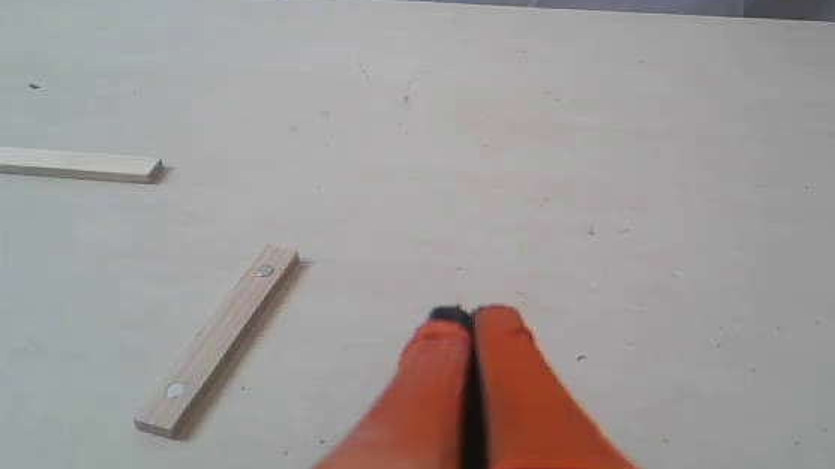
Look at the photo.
how long is the dotted stick
[inches]
=> 4.4 in
